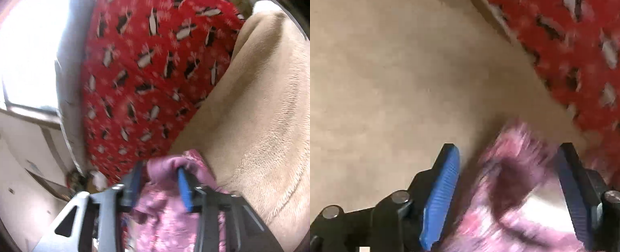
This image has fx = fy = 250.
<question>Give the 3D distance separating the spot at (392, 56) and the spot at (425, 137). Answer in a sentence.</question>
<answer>A string stretched from the spot at (392, 56) to the spot at (425, 137) would measure 6.4 centimeters.</answer>
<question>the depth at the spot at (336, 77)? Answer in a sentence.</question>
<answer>Seen from the camera, the spot at (336, 77) lies at a depth of 14.7 centimeters.</answer>
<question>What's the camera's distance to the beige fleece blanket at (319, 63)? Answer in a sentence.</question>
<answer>From the viewpoint of this photo, the beige fleece blanket at (319, 63) is 14.0 centimeters away.</answer>
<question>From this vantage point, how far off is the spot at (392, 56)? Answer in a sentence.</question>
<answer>From the lens, the spot at (392, 56) is about 17.1 centimeters away.</answer>
